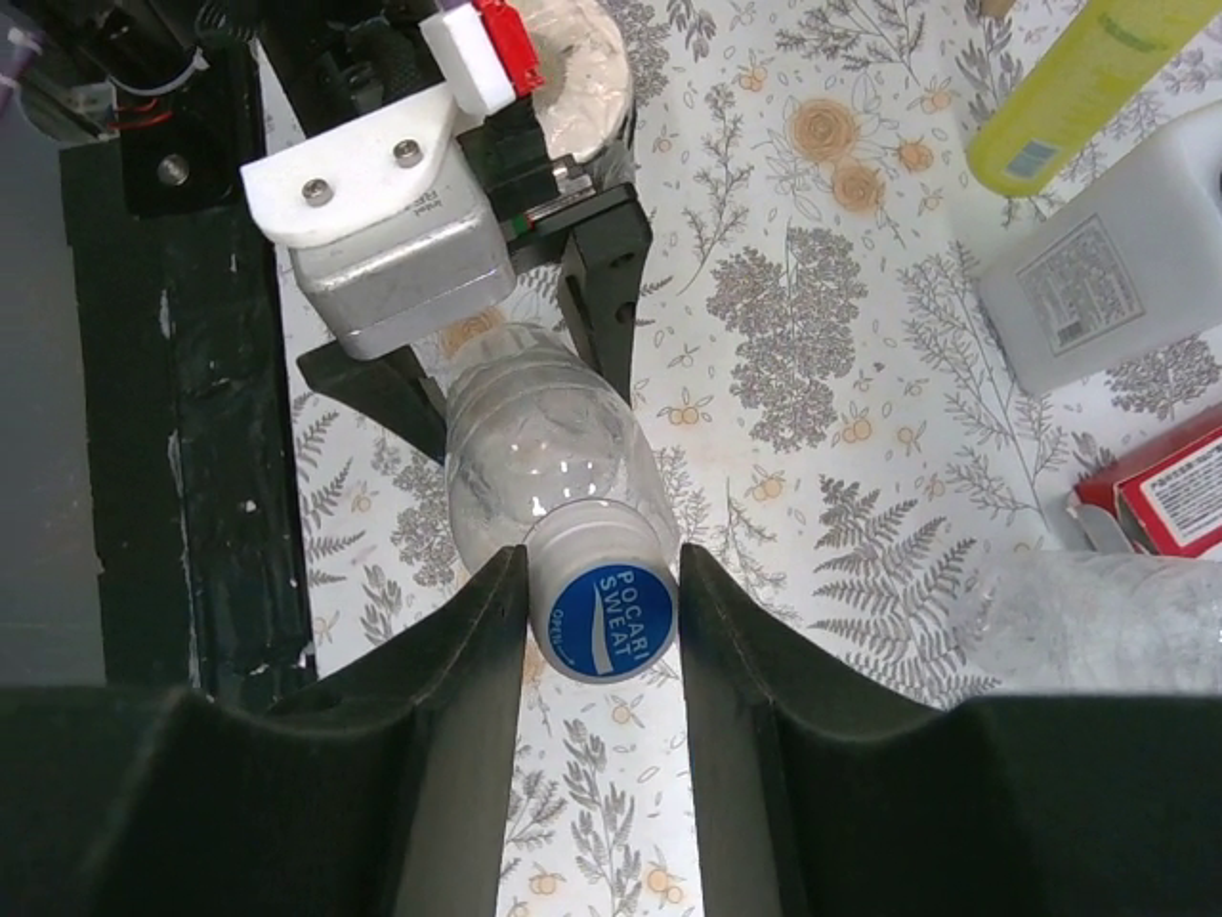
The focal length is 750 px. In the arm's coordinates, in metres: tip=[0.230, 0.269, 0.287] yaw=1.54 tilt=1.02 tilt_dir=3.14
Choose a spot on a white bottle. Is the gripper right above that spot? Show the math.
White bottle: pixel (1114, 281)
Spot straight below the gripper: (604, 563)
Offset right in the image ≈ 0.204 m
Offset up in the image ≈ 0.120 m
Image right, in the arm's axes = (cos(yaw), sin(yaw)) = (cos(1.54), sin(1.54)) = (0.031, 1.000)
Image up, in the arm's axes = (-sin(yaw), cos(yaw)) = (-1.000, 0.031)
Move = offset right × image right + offset up × image up = 0.204 × (0.031, 1.000) + 0.120 × (-1.000, 0.031) = (-0.114, 0.208) m
New position = tip + move = (0.230, 0.269) + (-0.114, 0.208) = (0.116, 0.477) m
Length of the move = √((-0.114)² + 0.208²) = 0.237 m
Lined up (within 0.02 m)? 0.237 ≥ 0.02, so no
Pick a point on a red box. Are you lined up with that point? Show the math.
Red box: pixel (1159, 491)
Spot straight below the gripper: (604, 563)
Offset right in the image ≈ 0.261 m
Offset up in the image ≈ 0.039 m
Image right, in the arm's axes = (cos(yaw), sin(yaw)) = (cos(1.54), sin(1.54)) = (0.031, 1.000)
Image up, in the arm's axes = (-sin(yaw), cos(yaw)) = (-1.000, 0.031)
Move = offset right × image right + offset up × image up = 0.261 × (0.031, 1.000) + 0.039 × (-1.000, 0.031) = (-0.031, 0.262) m
New position = tip + move = (0.230, 0.269) + (-0.031, 0.262) = (0.199, 0.531) m
Length of the move = √((-0.031)² + 0.262²) = 0.264 m
Lined up (within 0.02 m)? 0.264 ≥ 0.02, so no
